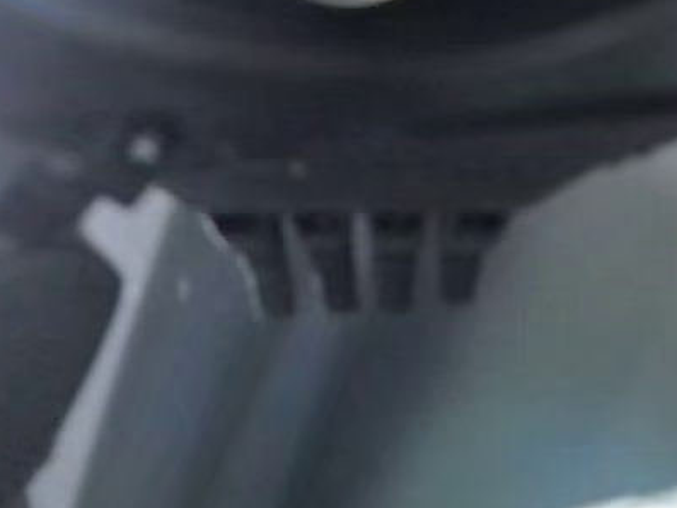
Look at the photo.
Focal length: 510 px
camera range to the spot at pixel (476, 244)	106 millimetres
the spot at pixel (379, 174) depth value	65 millimetres
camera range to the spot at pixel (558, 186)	68 millimetres
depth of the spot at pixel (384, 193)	69 millimetres
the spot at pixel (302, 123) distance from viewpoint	56 millimetres
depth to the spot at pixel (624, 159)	62 millimetres
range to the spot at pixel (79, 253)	80 millimetres
